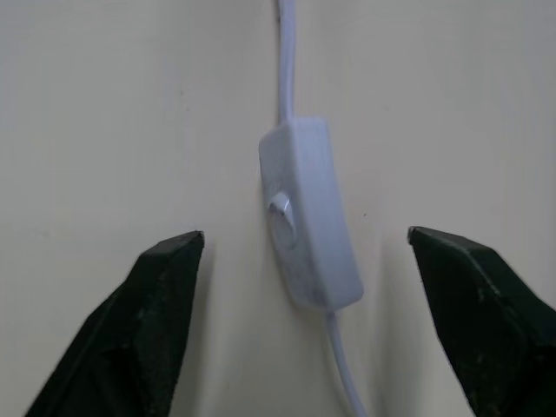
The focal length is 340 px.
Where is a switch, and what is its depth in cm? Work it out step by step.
Pixel: (307, 222)
Edge pixels: (286, 121), (327, 310)
Size in the image = √((327 − 286)² + (310 − 121)²) = 193 px
Real size ≈ 5.6 cm
Depth = focal length × real size / size in the image = 340 × 5.6 / 193 = 9.9 cm
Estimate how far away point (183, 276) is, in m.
0.083
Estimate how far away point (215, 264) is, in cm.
12.1
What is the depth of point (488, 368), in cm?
6.6
